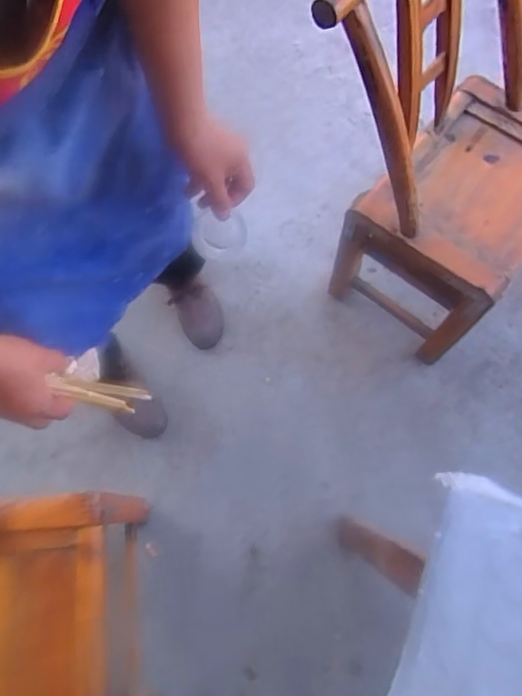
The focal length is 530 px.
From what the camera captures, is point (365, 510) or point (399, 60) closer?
point (399, 60)

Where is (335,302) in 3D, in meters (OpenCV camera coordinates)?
(0.173, -0.108, 1.275)

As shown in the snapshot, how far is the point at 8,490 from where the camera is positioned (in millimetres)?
1111

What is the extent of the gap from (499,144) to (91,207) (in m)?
0.75

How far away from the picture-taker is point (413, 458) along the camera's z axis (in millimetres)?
1146

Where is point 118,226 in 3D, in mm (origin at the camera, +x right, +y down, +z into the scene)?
(-204, -172, 737)

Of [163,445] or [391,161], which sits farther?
[163,445]

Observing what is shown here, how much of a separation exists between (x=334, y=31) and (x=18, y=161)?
120.4 centimetres

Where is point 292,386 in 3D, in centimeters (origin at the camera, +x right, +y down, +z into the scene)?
(6.8, 8.4, 120.9)

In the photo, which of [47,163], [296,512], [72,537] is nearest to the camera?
[47,163]

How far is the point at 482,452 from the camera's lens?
1.20 metres

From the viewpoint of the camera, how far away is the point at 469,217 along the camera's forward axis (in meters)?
0.96

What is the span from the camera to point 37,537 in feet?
2.53

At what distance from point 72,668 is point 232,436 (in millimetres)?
558

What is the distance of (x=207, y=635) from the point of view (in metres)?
1.06

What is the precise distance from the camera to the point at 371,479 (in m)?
1.12

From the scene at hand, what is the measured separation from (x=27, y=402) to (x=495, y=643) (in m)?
0.48

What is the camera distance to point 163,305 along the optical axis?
1232 mm

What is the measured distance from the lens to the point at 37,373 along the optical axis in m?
0.56

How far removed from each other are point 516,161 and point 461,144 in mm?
99

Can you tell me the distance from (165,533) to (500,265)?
81.1 cm

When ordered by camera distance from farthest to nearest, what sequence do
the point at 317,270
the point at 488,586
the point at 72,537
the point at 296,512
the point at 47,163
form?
1. the point at 317,270
2. the point at 296,512
3. the point at 72,537
4. the point at 47,163
5. the point at 488,586
